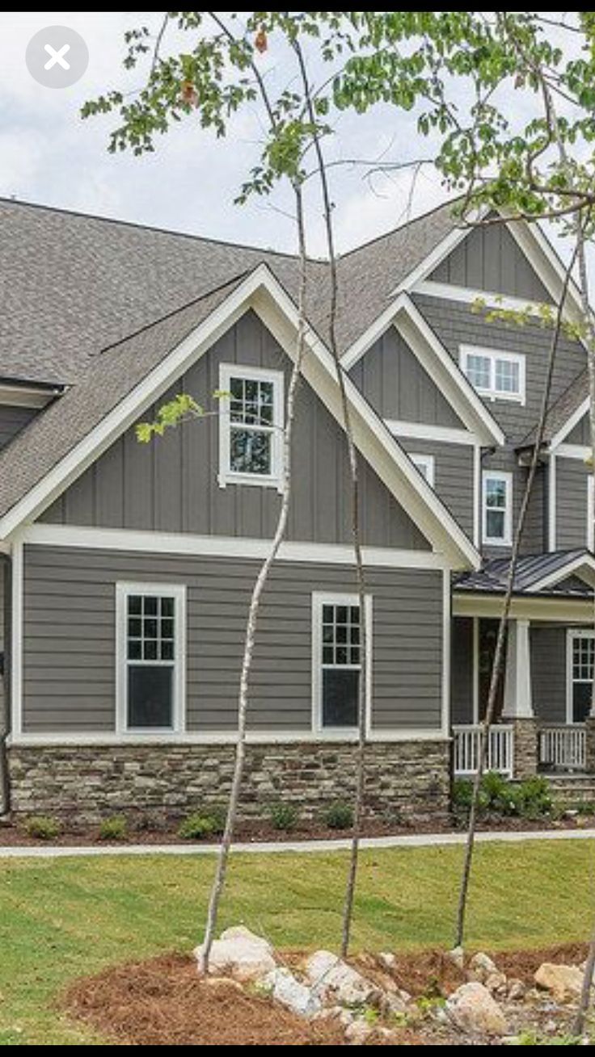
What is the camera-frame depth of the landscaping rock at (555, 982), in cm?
915.6
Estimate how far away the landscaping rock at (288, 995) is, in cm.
785.2
